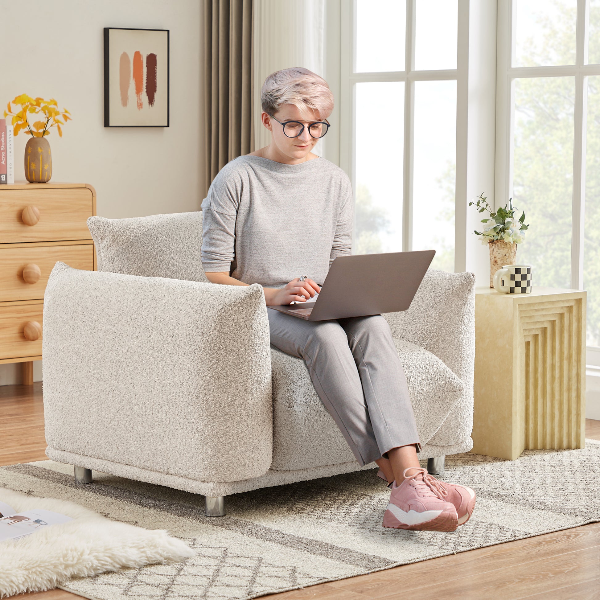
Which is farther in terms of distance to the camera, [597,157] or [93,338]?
[597,157]

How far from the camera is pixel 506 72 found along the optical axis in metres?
6.55

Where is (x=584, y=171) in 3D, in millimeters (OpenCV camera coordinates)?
(1055, -477, 6244)

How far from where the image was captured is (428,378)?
4332 millimetres

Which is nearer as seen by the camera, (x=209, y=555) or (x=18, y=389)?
(x=209, y=555)

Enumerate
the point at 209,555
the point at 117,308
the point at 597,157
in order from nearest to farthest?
1. the point at 209,555
2. the point at 117,308
3. the point at 597,157

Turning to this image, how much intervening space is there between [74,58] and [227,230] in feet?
10.3

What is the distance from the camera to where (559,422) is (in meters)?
5.33

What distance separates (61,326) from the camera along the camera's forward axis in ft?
14.6

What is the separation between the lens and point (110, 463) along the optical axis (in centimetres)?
431

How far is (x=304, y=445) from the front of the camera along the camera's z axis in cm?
404

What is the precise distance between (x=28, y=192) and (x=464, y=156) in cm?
169

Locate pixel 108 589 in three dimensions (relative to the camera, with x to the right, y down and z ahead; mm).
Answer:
(-369, 555, 3236)

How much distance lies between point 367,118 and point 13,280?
1.78 meters

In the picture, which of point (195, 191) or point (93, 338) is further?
point (195, 191)

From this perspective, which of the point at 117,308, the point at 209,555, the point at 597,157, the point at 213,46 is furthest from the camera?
the point at 213,46

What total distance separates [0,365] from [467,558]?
401 cm

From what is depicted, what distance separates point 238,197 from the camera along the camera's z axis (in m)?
4.36

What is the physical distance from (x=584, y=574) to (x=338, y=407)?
29.2 inches

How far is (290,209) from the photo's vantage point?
4473mm

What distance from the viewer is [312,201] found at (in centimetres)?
454

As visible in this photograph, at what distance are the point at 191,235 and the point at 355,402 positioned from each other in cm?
109

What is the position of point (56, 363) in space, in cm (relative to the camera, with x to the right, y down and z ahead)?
(-65, 17, 449)
